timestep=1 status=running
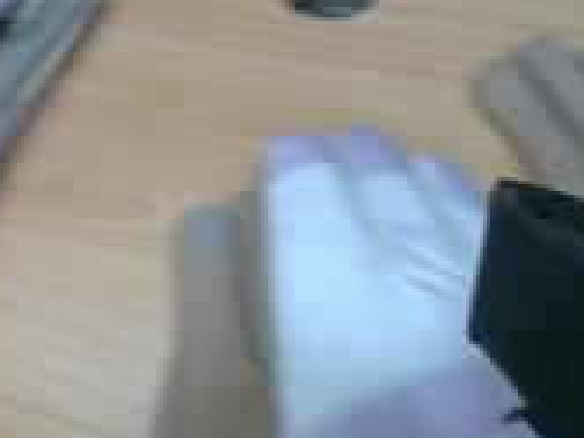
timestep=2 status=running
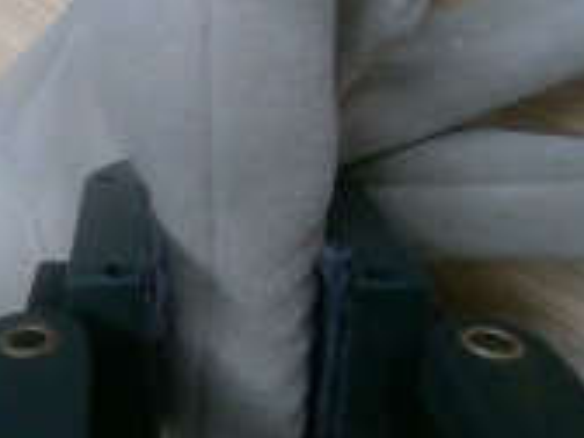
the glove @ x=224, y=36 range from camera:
3.1 inches
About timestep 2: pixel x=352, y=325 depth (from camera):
3.0 inches
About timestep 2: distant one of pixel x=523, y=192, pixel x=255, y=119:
pixel x=523, y=192
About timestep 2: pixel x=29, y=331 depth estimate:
2.7 inches
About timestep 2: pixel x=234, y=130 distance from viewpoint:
3.2 inches
